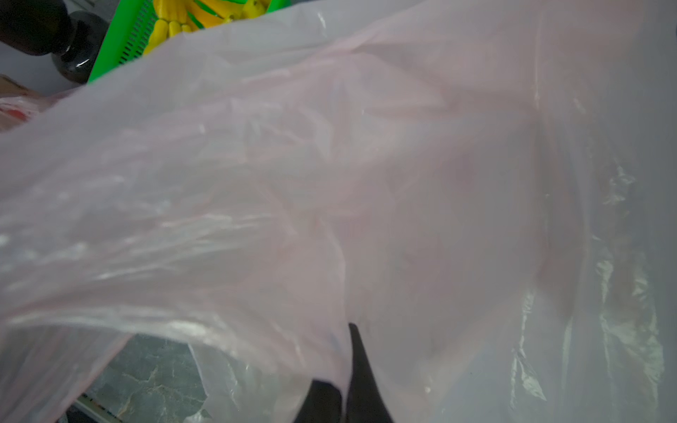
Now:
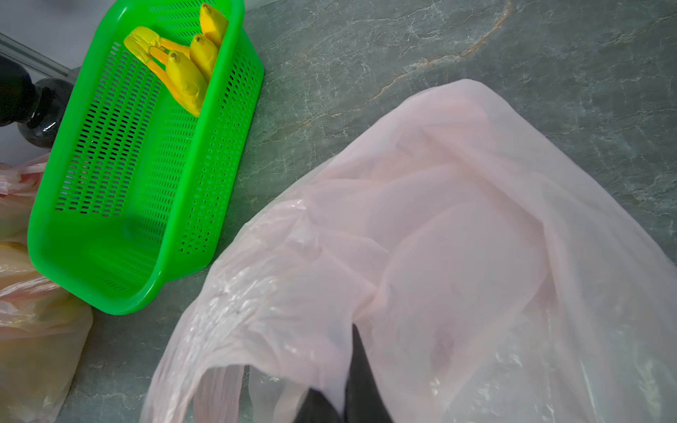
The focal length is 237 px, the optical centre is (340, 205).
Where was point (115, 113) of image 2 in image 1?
hidden
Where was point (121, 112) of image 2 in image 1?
hidden
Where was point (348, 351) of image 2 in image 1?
moved
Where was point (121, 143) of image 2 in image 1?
hidden
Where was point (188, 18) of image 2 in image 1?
out of view
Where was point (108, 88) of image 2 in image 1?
[142, 32]
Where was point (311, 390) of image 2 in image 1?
on the gripper
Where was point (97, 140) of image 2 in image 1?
hidden
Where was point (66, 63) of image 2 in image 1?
out of view
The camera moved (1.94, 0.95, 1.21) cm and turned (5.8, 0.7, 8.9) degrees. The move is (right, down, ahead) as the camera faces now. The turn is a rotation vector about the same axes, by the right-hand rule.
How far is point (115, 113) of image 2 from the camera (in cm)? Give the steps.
In image 1: hidden, so can't triangulate
Depth ≈ 36.0 cm
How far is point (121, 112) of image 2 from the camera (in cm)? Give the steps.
In image 1: hidden, so can't triangulate
Depth ≈ 36.6 cm
